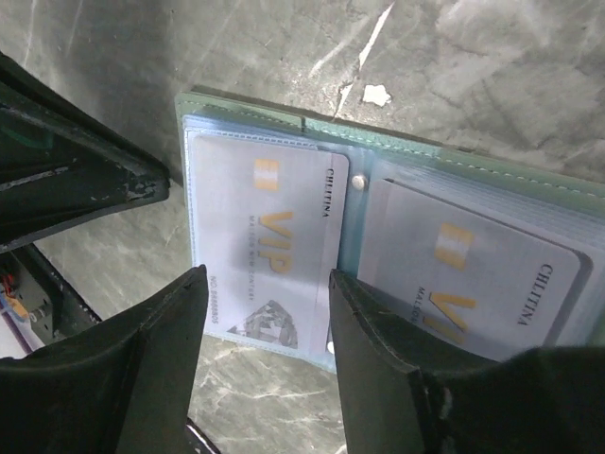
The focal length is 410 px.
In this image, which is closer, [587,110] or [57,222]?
[587,110]

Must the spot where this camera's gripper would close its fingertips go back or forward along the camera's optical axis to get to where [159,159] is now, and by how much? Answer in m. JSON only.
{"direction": "forward", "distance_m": 0.039}

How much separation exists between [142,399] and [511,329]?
0.302ft

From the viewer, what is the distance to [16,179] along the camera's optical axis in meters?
0.143

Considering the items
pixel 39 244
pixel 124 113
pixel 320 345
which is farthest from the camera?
pixel 39 244

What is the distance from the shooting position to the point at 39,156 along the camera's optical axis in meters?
0.145

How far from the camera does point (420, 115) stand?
0.116 meters

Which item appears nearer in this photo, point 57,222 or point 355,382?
point 355,382

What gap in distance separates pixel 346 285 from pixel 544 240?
52 millimetres

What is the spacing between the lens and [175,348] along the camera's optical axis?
0.104 metres

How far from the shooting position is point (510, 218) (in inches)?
4.00

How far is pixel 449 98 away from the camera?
0.110m

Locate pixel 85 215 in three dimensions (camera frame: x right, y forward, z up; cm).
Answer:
(-8.8, 16.1, 0.5)

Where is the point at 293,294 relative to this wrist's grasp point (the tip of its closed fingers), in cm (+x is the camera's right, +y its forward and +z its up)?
(1.0, 0.7, -0.8)

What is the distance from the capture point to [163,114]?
17.5 cm

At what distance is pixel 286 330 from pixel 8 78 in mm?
143

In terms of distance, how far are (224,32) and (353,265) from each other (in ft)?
0.302

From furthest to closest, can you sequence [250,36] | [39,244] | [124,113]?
[39,244]
[124,113]
[250,36]

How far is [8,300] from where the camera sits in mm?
414

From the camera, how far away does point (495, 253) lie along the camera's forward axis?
10.5 centimetres

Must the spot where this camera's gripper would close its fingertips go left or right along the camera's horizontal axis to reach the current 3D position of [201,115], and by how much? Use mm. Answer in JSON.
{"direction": "left", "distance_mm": 24}

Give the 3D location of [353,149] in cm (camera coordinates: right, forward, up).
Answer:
(1.5, 12.7, 2.4)

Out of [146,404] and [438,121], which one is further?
[438,121]

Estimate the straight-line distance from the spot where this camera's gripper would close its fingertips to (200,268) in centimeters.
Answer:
2.4

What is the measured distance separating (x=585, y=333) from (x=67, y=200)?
0.578 feet

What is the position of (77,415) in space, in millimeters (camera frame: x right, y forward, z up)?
(-31, 55, -26)

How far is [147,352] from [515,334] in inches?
3.62
